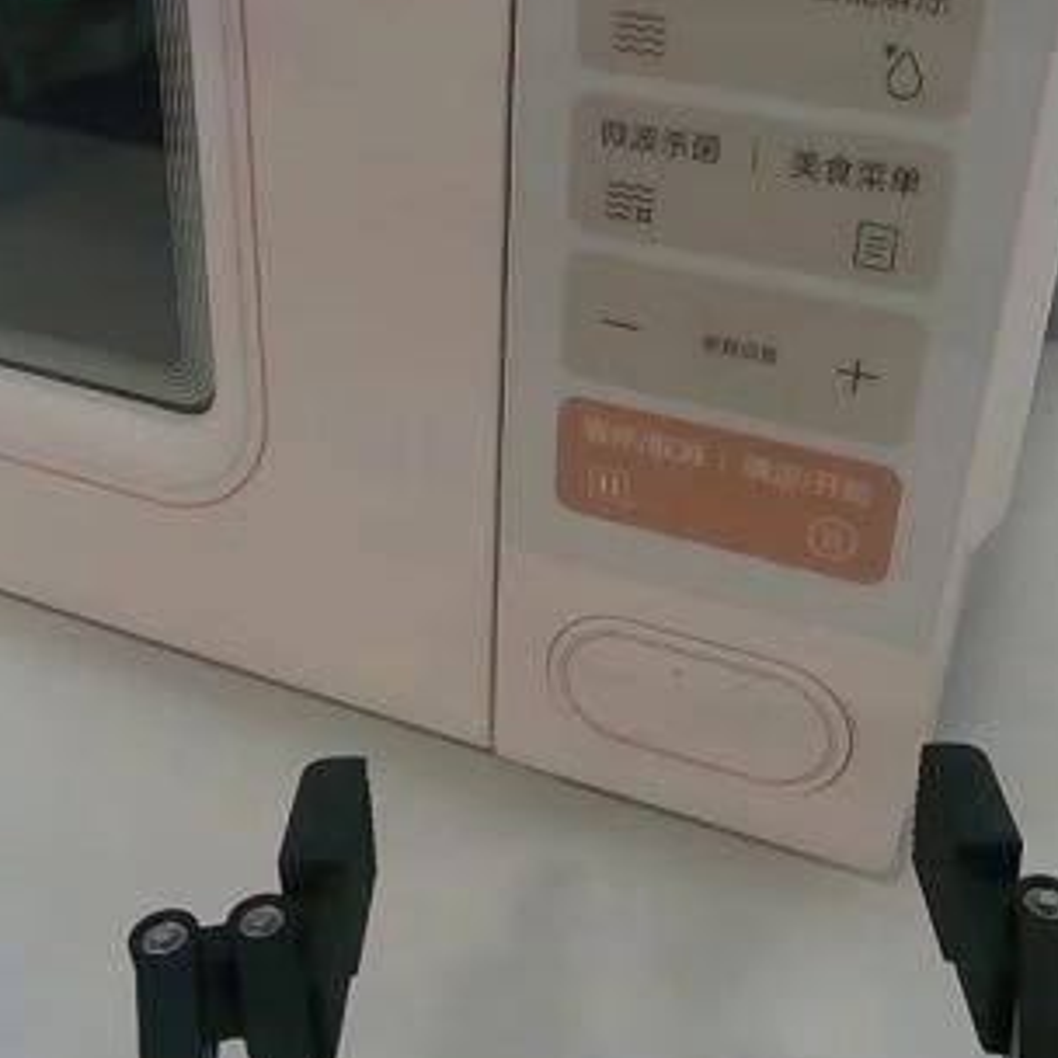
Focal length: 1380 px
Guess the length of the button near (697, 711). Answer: About 5.6cm
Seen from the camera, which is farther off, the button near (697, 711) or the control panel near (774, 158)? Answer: The button
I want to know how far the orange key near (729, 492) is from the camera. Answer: About 22.8cm
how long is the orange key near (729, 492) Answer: About 5.8cm
